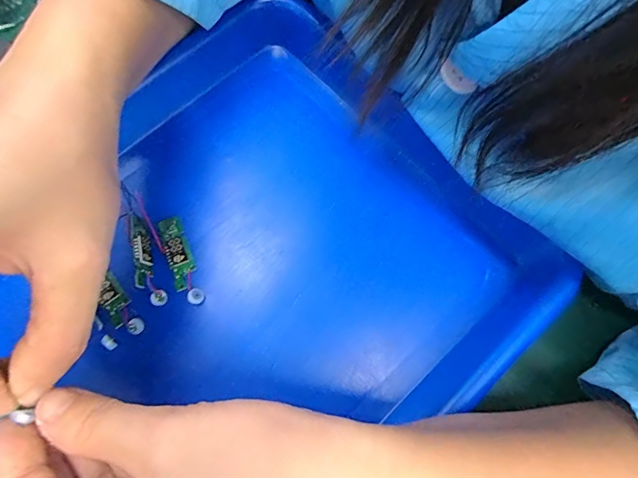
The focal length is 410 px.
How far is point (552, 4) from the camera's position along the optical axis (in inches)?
4.88

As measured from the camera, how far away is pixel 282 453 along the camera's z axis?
118mm

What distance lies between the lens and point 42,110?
0.448 ft

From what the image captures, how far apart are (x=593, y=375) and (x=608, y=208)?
0.09 meters

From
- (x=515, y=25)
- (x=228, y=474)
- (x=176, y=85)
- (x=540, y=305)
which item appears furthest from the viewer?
(x=176, y=85)

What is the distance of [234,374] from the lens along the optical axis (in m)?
0.22

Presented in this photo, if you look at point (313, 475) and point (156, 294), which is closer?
point (313, 475)

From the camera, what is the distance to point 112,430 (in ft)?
0.42

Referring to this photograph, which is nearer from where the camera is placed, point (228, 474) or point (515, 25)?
point (228, 474)

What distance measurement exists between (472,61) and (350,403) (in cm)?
16.8

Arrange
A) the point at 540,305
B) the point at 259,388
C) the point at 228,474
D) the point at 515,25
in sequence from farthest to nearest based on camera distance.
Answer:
the point at 259,388 > the point at 540,305 > the point at 515,25 > the point at 228,474

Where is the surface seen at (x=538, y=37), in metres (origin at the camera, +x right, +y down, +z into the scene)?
(0.070, -0.065, 0.131)

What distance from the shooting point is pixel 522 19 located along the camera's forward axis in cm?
13.1

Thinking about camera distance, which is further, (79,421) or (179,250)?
(179,250)

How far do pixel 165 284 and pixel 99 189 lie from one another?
0.09 meters

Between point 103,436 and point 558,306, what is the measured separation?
19.6cm

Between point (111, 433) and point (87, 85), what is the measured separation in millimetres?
120

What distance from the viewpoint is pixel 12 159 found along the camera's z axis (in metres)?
0.12

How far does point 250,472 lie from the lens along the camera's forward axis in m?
0.11

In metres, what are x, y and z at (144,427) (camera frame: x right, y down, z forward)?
(-0.053, 0.058, 0.125)

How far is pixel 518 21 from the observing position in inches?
5.22

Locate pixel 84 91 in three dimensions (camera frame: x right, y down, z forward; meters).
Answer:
(-0.084, -0.053, 0.146)

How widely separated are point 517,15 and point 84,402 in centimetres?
19.3
